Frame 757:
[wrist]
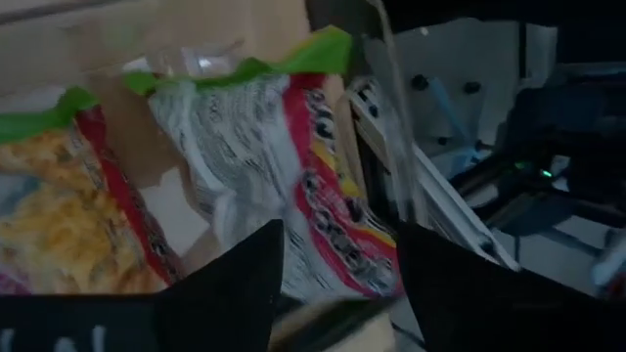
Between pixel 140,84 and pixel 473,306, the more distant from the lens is pixel 140,84.
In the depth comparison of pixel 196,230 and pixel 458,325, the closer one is pixel 458,325.
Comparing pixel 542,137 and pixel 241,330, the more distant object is pixel 542,137.
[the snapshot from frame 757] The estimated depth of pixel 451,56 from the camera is 1319 millimetres.
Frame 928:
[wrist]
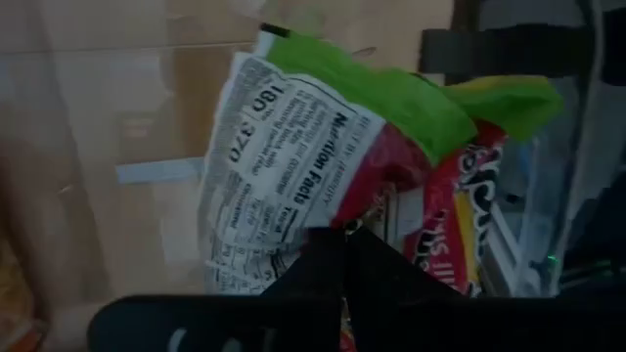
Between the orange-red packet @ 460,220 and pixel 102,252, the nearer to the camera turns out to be the orange-red packet @ 460,220.
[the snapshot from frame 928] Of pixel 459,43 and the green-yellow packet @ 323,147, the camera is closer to the green-yellow packet @ 323,147.
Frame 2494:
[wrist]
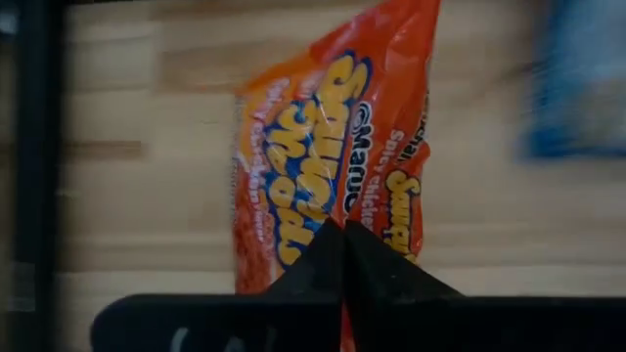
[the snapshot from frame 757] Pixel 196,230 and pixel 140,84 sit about 88 millimetres from each other.
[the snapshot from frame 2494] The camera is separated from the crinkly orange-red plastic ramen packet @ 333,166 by 107 millimetres.
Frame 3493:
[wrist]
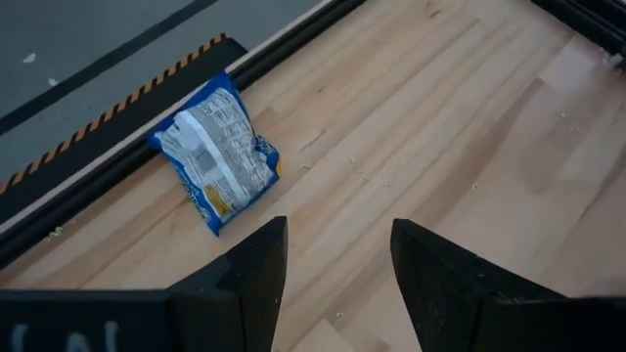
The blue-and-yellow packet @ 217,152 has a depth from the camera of 309 millimetres.
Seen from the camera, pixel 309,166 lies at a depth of 359 millimetres.
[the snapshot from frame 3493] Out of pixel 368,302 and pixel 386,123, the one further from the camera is pixel 386,123.
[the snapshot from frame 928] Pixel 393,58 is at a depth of 177 millimetres.
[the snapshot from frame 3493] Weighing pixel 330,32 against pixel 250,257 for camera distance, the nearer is pixel 250,257.
